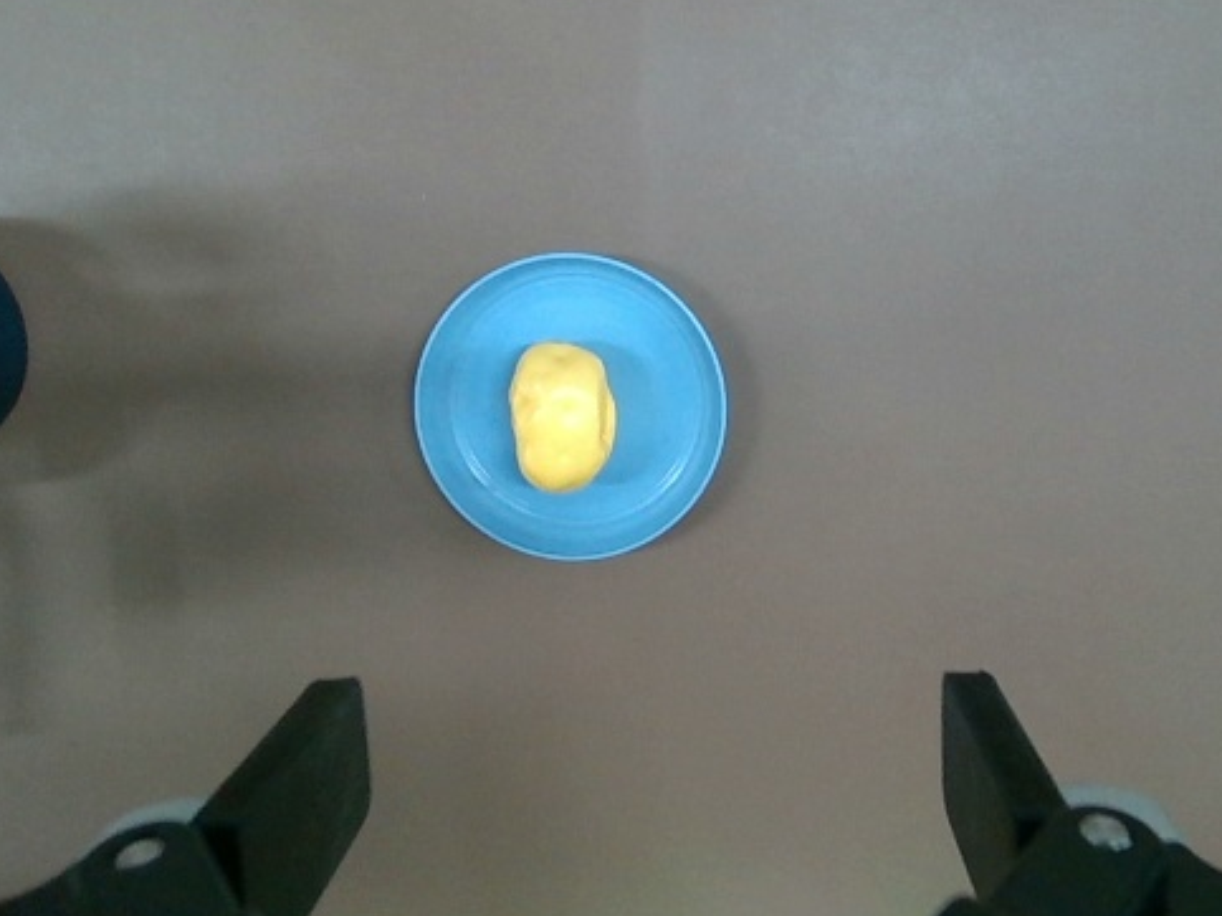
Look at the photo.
<question>What is the real-world size of the yellow potato at its longest? Answer in centimeters. Return JSON.</question>
<answer>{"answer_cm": 9.2}</answer>
<question>Measure the width of the yellow potato from the image. Answer in centimeters. Return JSON.</question>
<answer>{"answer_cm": 5.9}</answer>
<question>Would you say the blue plate is wider than 30 cm? Return JSON.</question>
<answer>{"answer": false}</answer>
<question>What depth does the camera see the blue plate at? Answer in centimeters. Return JSON.</question>
<answer>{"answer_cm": 62.7}</answer>
